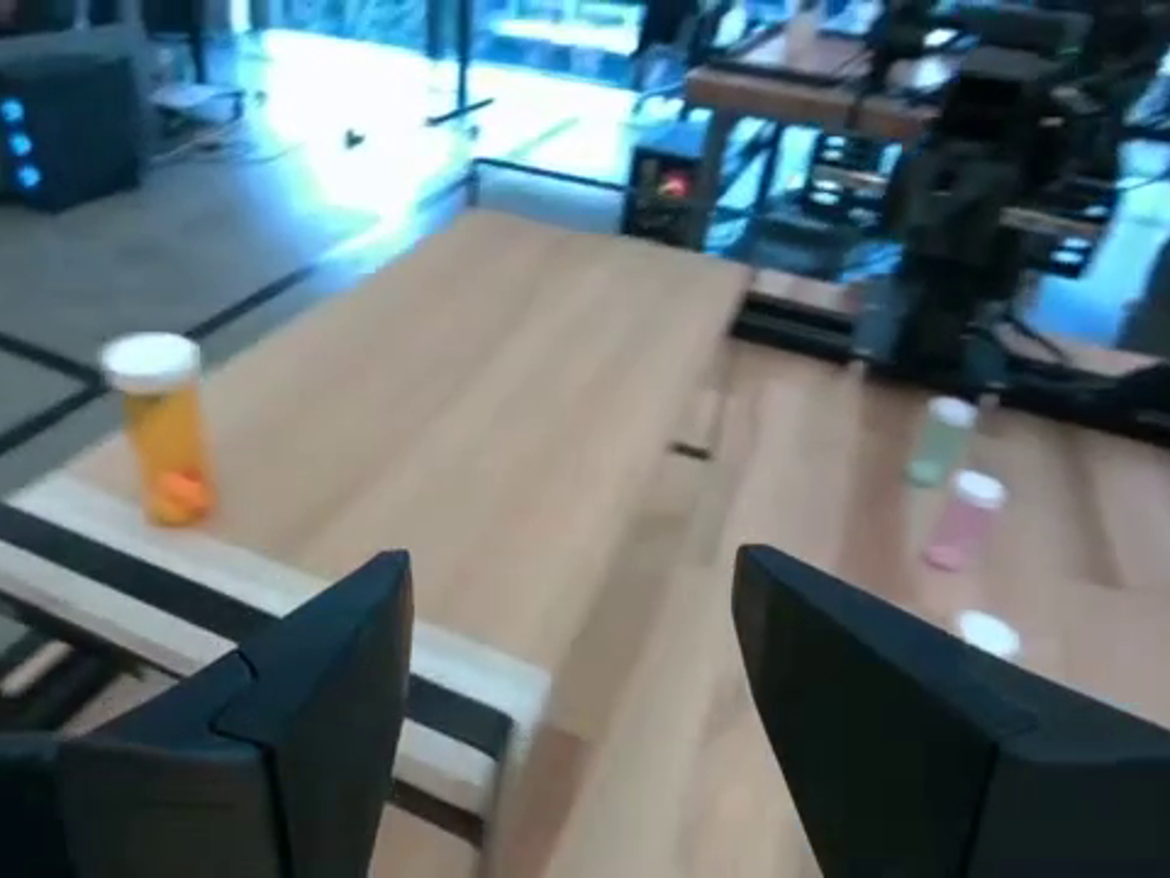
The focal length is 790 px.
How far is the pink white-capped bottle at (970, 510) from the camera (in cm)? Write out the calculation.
Actual span ≈ 6.5 cm
Edges: (948, 568), (985, 475)
Span in the image = √((985 − 948)² + (568 − 475)²) = 100 px
Depth = focal length × actual span ÷ span in the image = 790 × 6.5 ÷ 100 = 51.4 cm
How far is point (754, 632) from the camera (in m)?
0.099
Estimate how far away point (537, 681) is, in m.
0.229
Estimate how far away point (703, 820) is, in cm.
35.5
